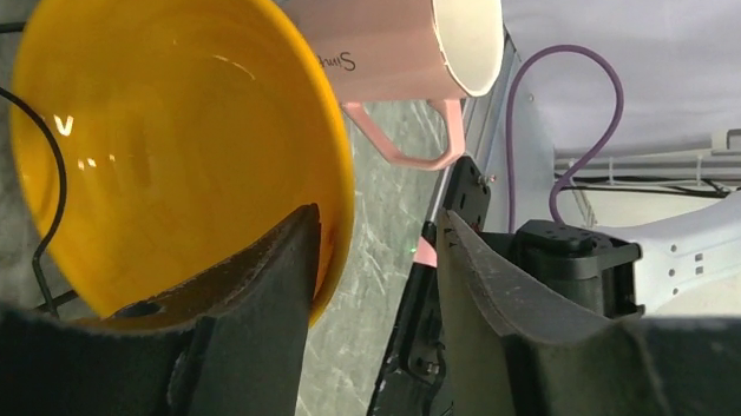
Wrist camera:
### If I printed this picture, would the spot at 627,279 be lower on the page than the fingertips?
yes

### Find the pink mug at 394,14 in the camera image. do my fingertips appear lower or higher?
lower

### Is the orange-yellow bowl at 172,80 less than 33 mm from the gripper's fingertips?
no

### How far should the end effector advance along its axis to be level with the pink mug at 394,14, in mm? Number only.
116

